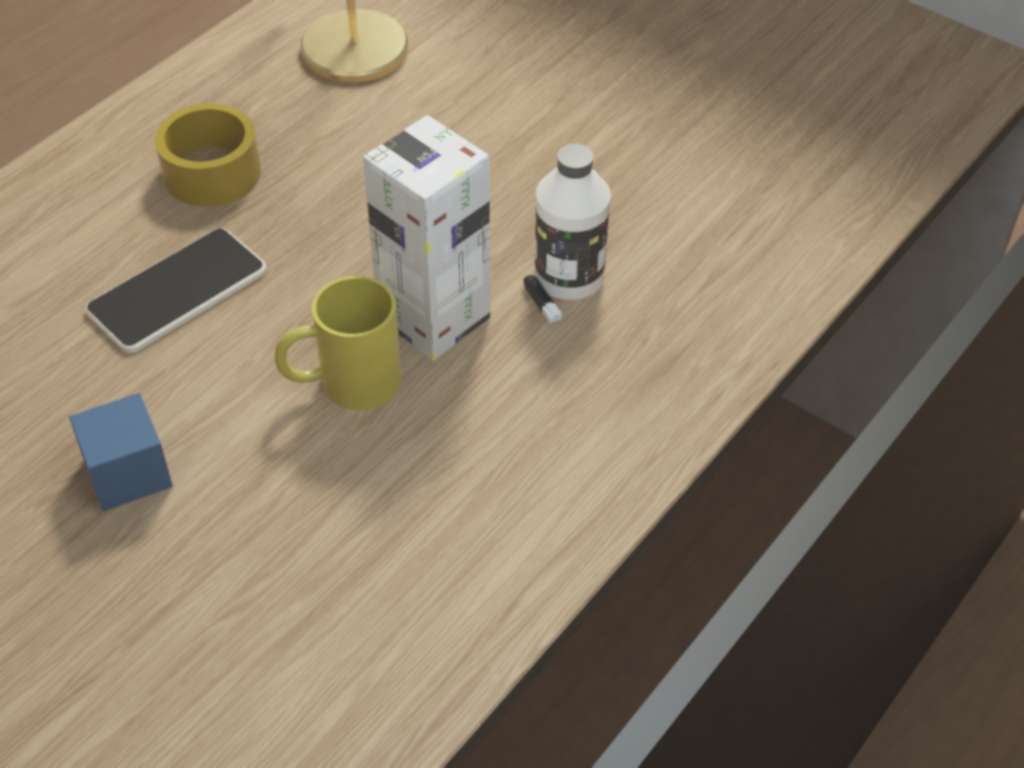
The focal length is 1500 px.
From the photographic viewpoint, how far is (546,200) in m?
1.28

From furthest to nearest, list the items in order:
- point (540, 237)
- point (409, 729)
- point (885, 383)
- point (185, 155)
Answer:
point (885, 383)
point (185, 155)
point (540, 237)
point (409, 729)

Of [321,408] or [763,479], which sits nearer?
[321,408]

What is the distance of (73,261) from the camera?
1.37 m

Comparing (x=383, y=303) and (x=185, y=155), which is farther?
(x=185, y=155)

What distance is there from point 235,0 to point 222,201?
151.6 cm

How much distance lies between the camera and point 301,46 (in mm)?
1562

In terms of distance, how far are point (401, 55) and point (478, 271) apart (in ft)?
1.26

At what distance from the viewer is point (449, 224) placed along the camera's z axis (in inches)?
47.18

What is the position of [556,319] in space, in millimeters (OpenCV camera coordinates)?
(39, -57, 1323)

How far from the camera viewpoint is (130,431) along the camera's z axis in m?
1.17

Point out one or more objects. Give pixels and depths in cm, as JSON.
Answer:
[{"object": "mug", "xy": [350, 357], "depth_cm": 121.1}, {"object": "bottle", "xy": [571, 226], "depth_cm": 127.8}]

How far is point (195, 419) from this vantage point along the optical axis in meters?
1.25

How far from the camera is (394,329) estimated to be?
122.1 centimetres

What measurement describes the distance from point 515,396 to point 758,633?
1.276ft

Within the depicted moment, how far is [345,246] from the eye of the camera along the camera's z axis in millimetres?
1389

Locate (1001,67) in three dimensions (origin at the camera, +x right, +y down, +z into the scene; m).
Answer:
(0.511, -0.330, 1.566)

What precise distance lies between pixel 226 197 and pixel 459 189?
1.084 ft
